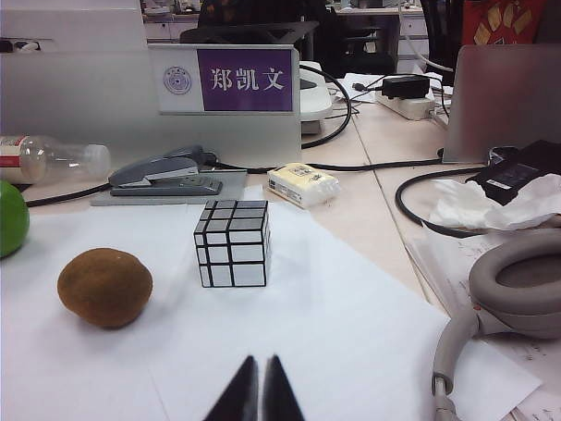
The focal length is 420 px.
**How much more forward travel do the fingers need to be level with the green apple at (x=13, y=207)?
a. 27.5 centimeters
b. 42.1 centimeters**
a.

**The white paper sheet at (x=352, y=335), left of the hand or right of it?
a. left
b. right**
b.

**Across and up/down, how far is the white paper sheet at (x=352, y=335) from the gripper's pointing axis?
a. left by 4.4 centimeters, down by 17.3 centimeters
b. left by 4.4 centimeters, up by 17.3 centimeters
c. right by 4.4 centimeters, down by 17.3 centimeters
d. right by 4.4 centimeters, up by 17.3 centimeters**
c.

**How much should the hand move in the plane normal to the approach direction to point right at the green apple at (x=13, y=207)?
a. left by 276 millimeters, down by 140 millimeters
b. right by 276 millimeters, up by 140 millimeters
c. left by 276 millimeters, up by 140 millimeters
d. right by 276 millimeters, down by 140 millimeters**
a.

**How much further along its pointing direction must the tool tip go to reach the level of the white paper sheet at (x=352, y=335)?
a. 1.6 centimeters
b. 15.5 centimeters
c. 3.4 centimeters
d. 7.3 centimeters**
b.

